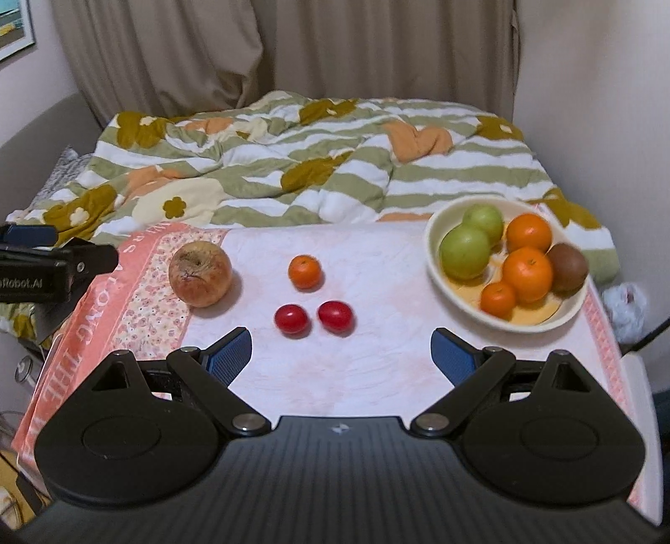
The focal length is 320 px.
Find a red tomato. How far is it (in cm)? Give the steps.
Pixel: (336, 314)
Edges: (318, 317), (353, 317)
Size in pixels = 353 - 318 = 35 px
Real size ≈ 3.3 cm
Depth = focal length × real size / size in pixels = 320 × 3.3 / 35 = 30.2 cm
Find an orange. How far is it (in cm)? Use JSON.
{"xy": [526, 267], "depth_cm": 27.2}
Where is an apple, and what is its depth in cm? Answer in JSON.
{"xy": [199, 270], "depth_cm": 29.6}
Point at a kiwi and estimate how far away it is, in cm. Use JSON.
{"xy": [570, 265], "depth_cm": 26.5}
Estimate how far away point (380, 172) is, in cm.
77.3
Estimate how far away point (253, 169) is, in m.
0.85
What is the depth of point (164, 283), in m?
0.36
